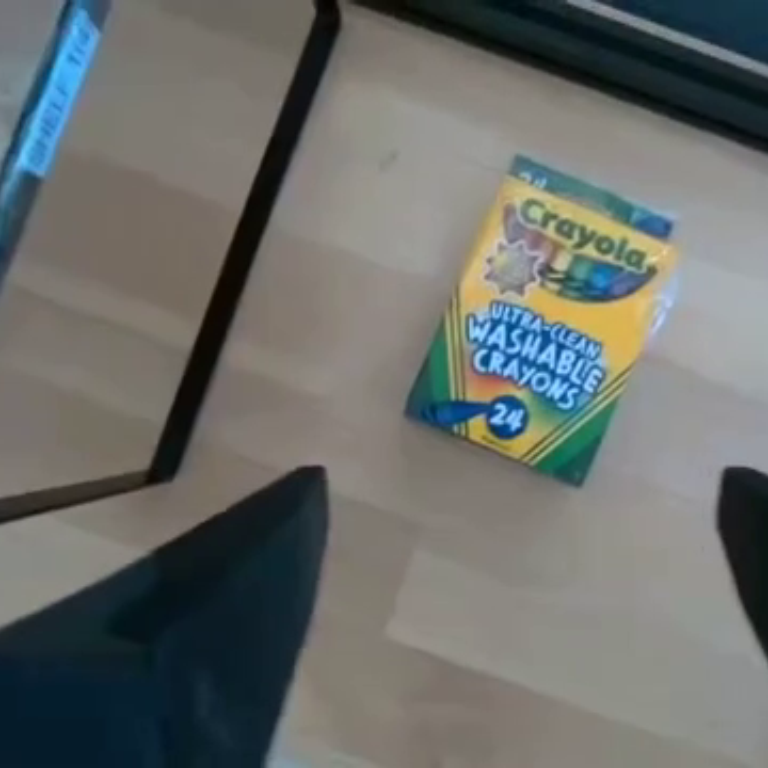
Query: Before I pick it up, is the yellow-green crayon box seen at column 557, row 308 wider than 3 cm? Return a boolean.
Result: True
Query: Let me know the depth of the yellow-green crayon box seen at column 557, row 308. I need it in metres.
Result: I'd estimate 0.258 m.
